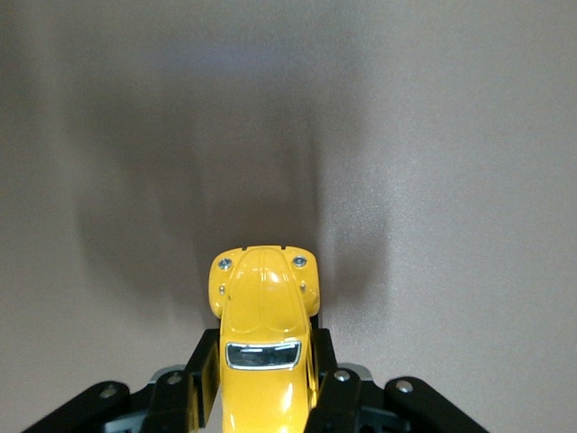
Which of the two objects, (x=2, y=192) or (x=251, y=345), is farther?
(x=2, y=192)

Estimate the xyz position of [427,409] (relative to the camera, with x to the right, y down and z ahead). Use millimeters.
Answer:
(38, 54, 97)

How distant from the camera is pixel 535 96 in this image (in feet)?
0.47

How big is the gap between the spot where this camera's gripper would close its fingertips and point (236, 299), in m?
0.04

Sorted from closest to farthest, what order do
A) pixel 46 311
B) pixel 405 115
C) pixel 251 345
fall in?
pixel 251 345 → pixel 405 115 → pixel 46 311

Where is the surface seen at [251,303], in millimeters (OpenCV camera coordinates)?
(-15, 33, 133)

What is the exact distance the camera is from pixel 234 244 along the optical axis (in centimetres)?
15.9

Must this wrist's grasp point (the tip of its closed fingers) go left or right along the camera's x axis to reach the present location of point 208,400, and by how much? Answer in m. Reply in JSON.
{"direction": "left", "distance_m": 0.020}

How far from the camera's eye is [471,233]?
0.15m

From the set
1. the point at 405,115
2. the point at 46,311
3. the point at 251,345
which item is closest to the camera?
the point at 251,345

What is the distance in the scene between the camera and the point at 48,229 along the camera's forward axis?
0.16 meters

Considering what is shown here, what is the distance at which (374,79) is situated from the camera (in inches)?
5.70

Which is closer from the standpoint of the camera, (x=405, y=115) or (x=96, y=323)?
(x=405, y=115)

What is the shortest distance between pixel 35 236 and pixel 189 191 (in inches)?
3.02

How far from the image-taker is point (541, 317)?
161 mm

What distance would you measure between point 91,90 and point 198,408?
135mm

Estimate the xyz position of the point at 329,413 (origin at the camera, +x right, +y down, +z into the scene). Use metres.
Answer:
(0.010, 0.051, 0.090)

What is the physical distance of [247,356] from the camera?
126 mm

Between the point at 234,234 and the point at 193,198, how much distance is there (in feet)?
0.08

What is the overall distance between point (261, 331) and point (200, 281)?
47mm

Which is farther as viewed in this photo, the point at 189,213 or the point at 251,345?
the point at 189,213

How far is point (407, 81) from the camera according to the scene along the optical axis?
0.14 m

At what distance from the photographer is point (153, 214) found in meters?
0.16

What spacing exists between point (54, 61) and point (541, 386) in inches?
10.51

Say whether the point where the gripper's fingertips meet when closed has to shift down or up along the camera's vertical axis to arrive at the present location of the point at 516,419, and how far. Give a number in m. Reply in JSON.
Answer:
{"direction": "down", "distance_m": 0.040}

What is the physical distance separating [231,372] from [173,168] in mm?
88

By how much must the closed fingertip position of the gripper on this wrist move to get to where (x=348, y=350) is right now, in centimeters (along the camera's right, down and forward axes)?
(3.8, 0.4, 0.3)
